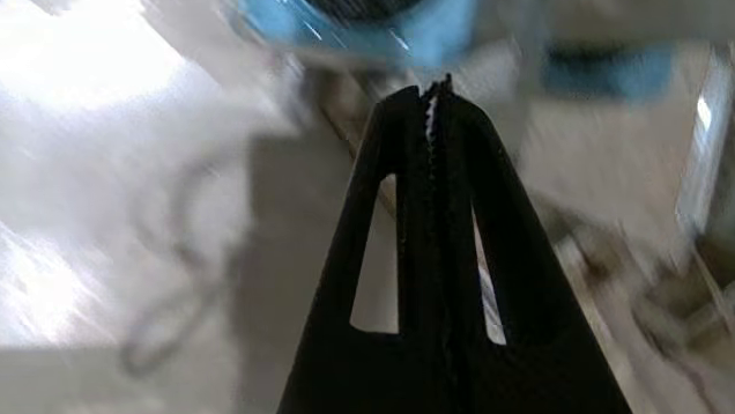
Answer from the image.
The distance from the camera to pixel [302, 278] is 0.522 meters.
Pixel [118, 263] lies at a distance from pixel [205, 297] of about 0.061 meters.
The range from the camera to pixel [113, 100] is 0.477 meters.
Along the camera's viewing axis, pixel [205, 297] is 0.503 meters out.
The distance between the lens and pixel [118, 263] is 0.486 meters.
Pixel [19, 304] has a depth from the camera of 0.472 meters.
Pixel [142, 248] appears at a camera distance of 0.489 meters.
Judging by eye, pixel [20, 265] is 0.470 meters from the camera.
